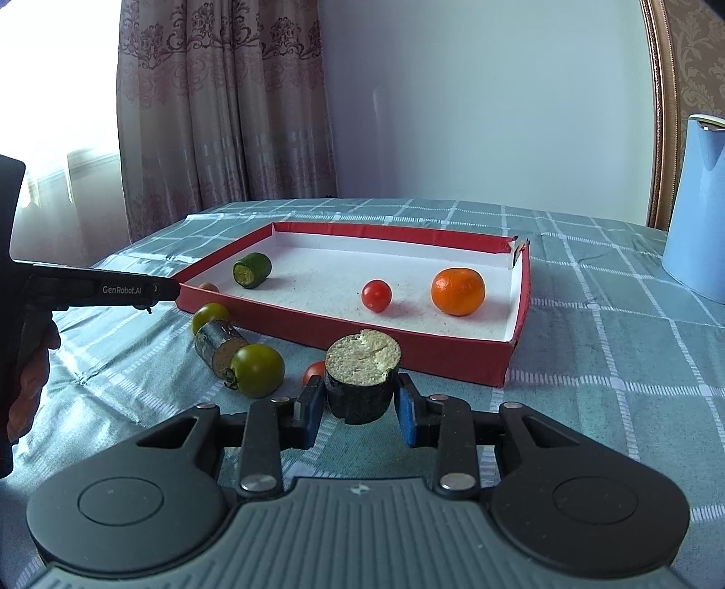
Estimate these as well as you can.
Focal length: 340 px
Panning a tight window horizontally from the green tomato at (258,364) toward the orange at (456,289): is that a pan to the right or left?
(1) left (2) right
2
A person faces the camera. To push the green tomato at (258,364) toward the red tomato at (376,295), which way should they slide it, their right or left?
(1) right (2) left
2
